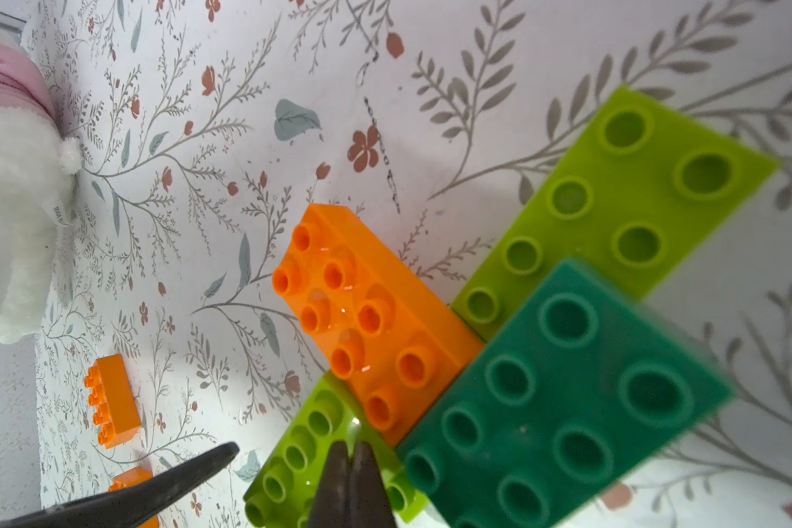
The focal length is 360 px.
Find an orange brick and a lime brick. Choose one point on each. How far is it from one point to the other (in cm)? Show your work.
Orange brick: at (394, 342), depth ≈ 8.7 cm
Lime brick: at (653, 178), depth ≈ 6.9 cm
Offset in the image plane ≈ 5.7 cm
Depth offset = 8.7 - 6.9 = 1.8 cm
Distance = sqrt(offset in the image plane^2 + depth offset^2) = sqrt(5.7^2 + 1.8^2) = 6.0 cm
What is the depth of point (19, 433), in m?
0.591
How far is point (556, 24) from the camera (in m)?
0.104
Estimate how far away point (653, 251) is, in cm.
6.9
